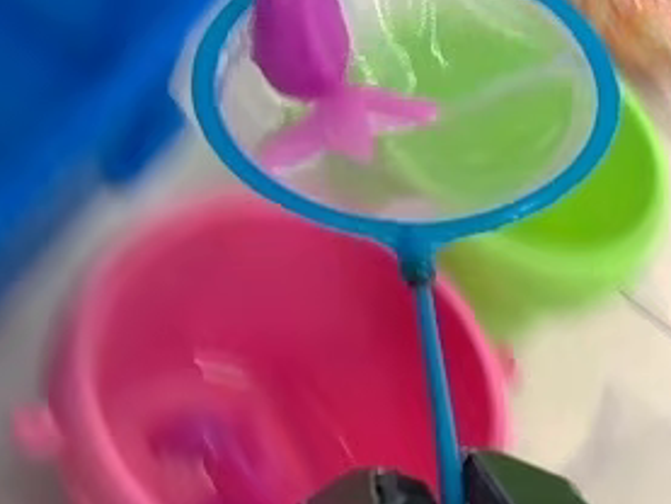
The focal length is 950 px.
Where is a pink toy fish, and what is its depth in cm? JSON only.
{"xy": [301, 44], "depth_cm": 17.4}
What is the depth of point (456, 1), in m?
0.190
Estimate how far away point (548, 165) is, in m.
0.172
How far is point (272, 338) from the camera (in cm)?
29.6
